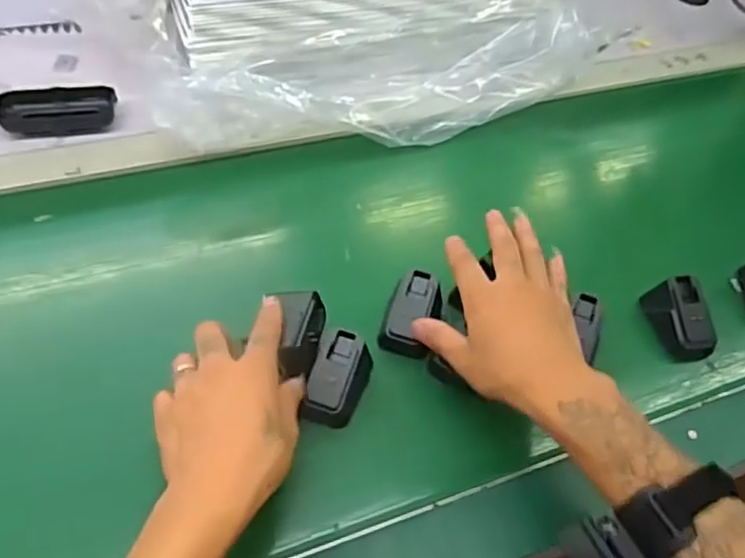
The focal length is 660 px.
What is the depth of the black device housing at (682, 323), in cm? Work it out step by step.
Edges: (663, 281), (701, 359)
Real size ≈ 7.5 cm
Apparent size = sqrt((701 - 663)^2 + (359 - 281)^2) = 87 px
Distance from the camera = focal length * real size / apparent size = 660 * 7.5 / 87 = 56.9 cm
